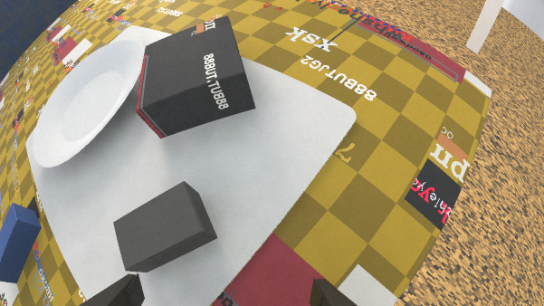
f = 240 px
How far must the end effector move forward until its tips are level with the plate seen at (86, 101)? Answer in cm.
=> 14.3 centimetres
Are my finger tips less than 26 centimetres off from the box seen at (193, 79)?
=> Yep
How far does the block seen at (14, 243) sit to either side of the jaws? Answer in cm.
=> 21.9 centimetres left
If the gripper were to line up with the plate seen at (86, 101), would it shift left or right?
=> Left
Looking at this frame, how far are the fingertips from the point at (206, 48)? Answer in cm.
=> 15.5 centimetres
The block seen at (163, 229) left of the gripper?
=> Yep
